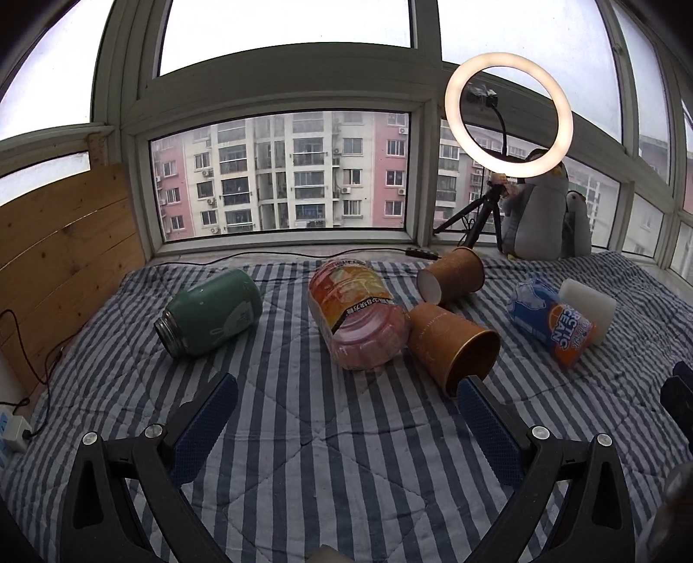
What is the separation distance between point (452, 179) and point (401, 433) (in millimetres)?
586

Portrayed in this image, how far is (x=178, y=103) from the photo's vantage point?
0.38 m

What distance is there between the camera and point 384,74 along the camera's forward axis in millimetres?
399

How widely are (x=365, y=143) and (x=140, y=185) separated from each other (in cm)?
56.7

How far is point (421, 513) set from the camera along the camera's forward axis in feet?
0.45

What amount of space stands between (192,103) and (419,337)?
62.6 centimetres

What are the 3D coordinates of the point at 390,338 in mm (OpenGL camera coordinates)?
(42, -43, -255)

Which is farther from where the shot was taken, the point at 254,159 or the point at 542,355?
the point at 254,159

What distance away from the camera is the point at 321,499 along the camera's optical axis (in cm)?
14.9

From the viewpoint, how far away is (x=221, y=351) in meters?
0.28

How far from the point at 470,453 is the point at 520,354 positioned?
15.9cm

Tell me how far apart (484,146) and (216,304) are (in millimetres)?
598

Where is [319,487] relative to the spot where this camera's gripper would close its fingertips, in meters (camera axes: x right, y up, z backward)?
(-0.020, -0.106, -0.027)

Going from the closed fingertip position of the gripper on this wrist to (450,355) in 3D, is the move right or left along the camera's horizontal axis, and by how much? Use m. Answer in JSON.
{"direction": "right", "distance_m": 0.086}

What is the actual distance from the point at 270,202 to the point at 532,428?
0.65 meters

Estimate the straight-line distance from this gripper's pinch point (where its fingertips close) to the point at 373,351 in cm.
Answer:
12.4

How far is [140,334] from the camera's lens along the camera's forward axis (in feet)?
0.95

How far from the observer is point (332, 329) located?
23.0 centimetres

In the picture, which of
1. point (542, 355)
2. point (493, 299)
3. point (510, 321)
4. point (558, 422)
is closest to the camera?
point (558, 422)

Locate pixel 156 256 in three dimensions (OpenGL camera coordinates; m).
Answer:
(-0.510, 0.104, -0.574)

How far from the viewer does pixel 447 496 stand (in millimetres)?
144

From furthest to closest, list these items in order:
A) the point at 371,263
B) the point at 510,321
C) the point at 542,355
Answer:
the point at 371,263 > the point at 510,321 > the point at 542,355

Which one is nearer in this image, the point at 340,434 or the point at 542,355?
the point at 340,434

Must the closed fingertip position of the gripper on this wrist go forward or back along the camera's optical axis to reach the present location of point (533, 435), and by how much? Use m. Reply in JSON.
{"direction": "back", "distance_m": 0.071}

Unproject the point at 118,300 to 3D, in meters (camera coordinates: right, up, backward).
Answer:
(-0.429, -0.010, -0.364)

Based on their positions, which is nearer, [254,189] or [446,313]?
[446,313]

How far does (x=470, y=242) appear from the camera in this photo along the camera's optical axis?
50.0 centimetres
